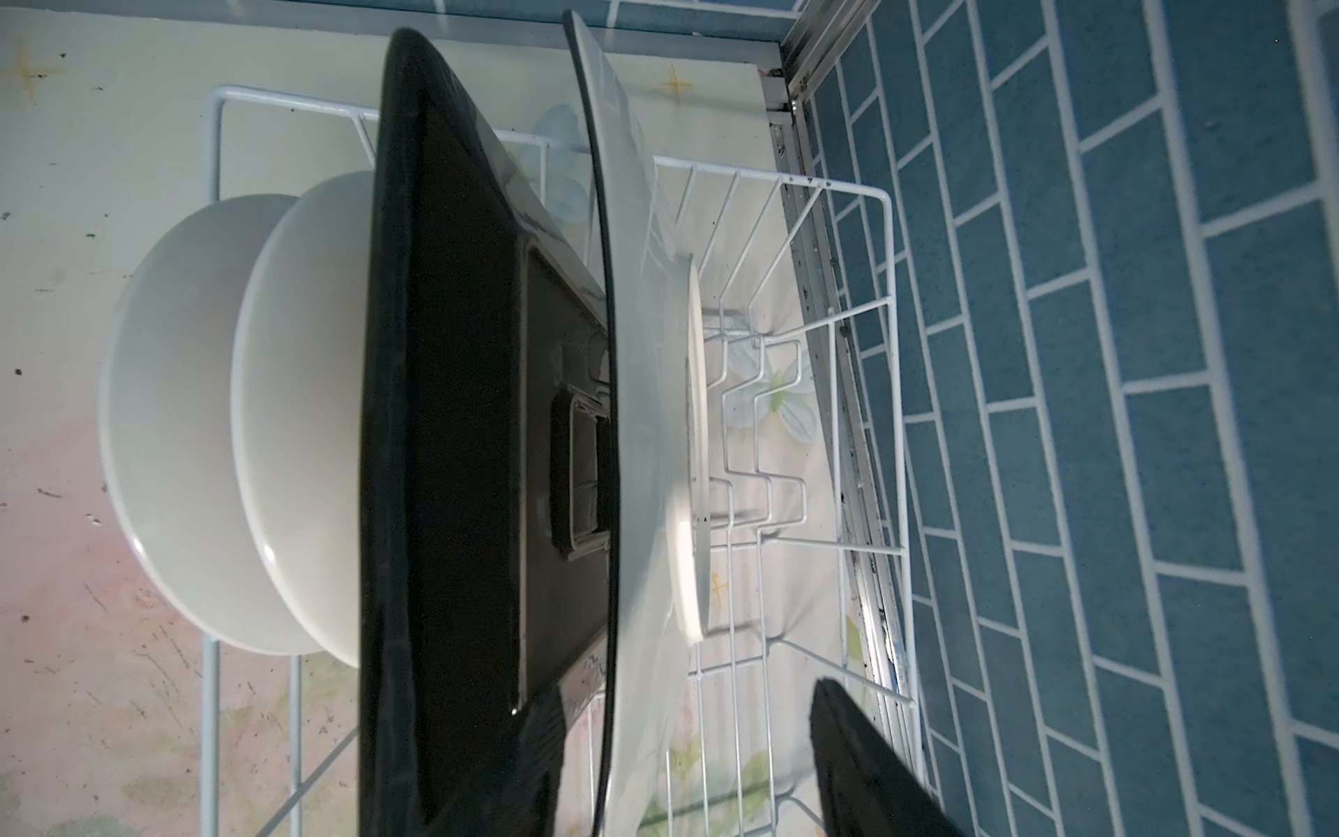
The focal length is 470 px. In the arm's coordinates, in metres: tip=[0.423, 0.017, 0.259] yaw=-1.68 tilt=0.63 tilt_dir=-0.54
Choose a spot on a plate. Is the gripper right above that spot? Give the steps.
Plate: at (164, 437)
Where the gripper would land: (643, 660)
Error right in the picture ≈ -0.131 m
Error up in the picture ≈ 0.055 m
Picture right, in the arm's axes = (cos(yaw), sin(yaw)) = (cos(-1.68), sin(-1.68)) = (-0.109, -0.994)
Picture up, in the arm's axes = (-sin(yaw), cos(yaw)) = (0.994, -0.109)
Move = error right × picture right + error up × picture up = -0.131 × (-0.109, -0.994) + 0.055 × (0.994, -0.109) = (0.069, 0.124) m
Target = tip + move = (0.423, 0.017) + (0.069, 0.124) = (0.492, 0.141) m
Length of the move = √(0.069² + 0.124²) = 0.142 m
Lined up (within 0.02 m)? 0.142 ≥ 0.02, so no
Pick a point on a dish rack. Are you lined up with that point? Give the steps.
Dish rack: at (881, 623)
Where the gripper would land: (643, 660)
Error right in the picture ≈ 0.268 m
Error up in the picture ≈ -0.069 m, after correcting for the viewing angle (in raw pixels, the point is above the landing spot)
Picture right, in the arm's axes = (cos(yaw), sin(yaw)) = (cos(-1.68), sin(-1.68)) = (-0.109, -0.994)
Picture up, in the arm's axes = (-sin(yaw), cos(yaw)) = (0.994, -0.109)
Move = error right × picture right + error up × picture up = 0.268 × (-0.109, -0.994) + (-0.069) × (0.994, -0.109) = (-0.098, -0.259) m
Target = tip + move = (0.423, 0.017) + (-0.098, -0.259) = (0.325, -0.242) m
Length of the move = √((-0.098)² + (-0.259)²) = 0.277 m
Lined up (within 0.02 m)? 0.277 ≥ 0.02, so no
